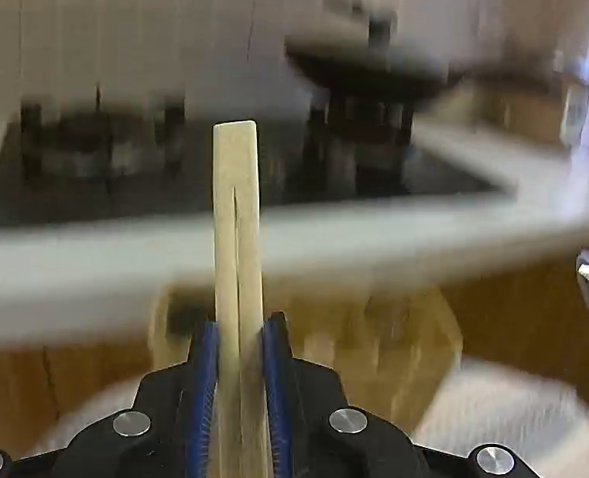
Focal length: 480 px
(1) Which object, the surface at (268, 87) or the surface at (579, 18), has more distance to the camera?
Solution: the surface at (579, 18)
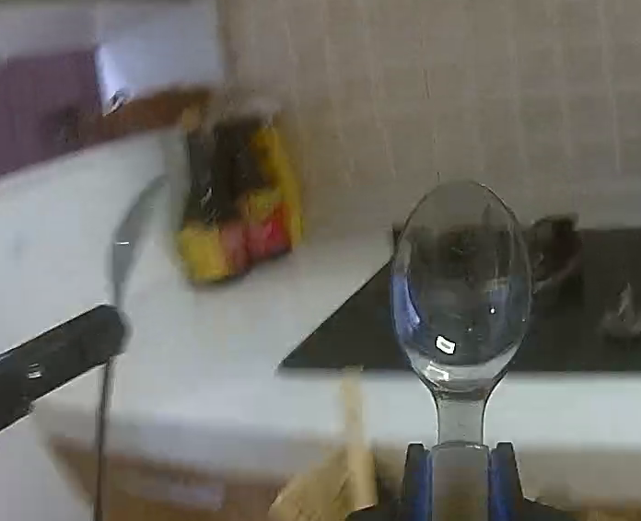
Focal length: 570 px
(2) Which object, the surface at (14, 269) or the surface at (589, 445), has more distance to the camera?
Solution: the surface at (14, 269)
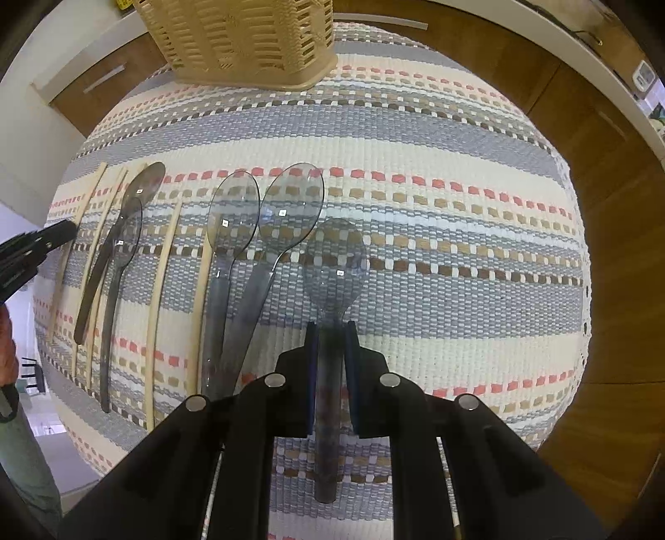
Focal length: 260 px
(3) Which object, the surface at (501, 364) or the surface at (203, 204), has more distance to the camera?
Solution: the surface at (203, 204)
